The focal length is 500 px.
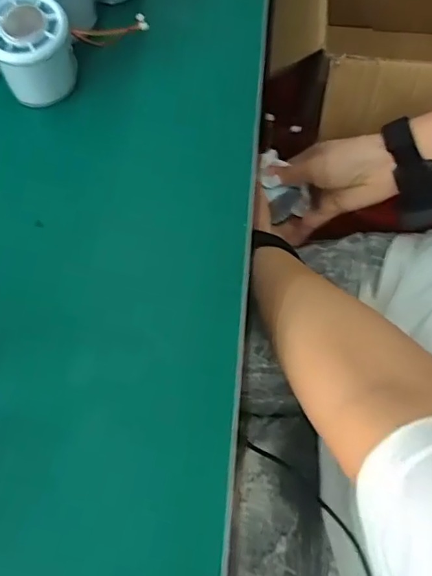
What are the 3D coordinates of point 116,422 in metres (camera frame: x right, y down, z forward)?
(-0.074, 0.094, 0.366)

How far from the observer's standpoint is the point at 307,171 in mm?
478

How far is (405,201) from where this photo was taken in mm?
464

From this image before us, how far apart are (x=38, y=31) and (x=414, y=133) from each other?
0.308 m

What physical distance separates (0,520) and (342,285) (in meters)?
0.325

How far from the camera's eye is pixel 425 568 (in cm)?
22.2

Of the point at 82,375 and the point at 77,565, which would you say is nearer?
the point at 77,565

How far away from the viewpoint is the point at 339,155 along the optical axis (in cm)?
45.6

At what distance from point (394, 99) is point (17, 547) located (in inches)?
19.61

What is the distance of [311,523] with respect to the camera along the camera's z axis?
0.430m

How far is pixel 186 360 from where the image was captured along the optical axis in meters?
0.413

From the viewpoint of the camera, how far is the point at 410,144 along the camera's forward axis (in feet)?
1.394

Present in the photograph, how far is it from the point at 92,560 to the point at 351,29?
718 mm

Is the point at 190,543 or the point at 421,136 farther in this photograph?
the point at 421,136

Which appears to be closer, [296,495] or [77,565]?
[77,565]

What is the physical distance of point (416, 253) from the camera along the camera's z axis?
1.576 ft

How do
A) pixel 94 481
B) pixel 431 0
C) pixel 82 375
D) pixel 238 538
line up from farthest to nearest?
pixel 431 0, pixel 238 538, pixel 82 375, pixel 94 481

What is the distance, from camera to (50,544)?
0.304 meters

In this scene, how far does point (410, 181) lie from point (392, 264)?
7.5 cm

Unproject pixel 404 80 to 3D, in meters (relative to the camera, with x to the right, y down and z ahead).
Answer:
(0.181, -0.207, 0.500)

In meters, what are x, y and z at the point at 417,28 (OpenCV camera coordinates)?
(0.275, -0.365, 0.703)

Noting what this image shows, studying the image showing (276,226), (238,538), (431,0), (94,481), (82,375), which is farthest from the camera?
(431,0)

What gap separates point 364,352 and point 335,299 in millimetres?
60
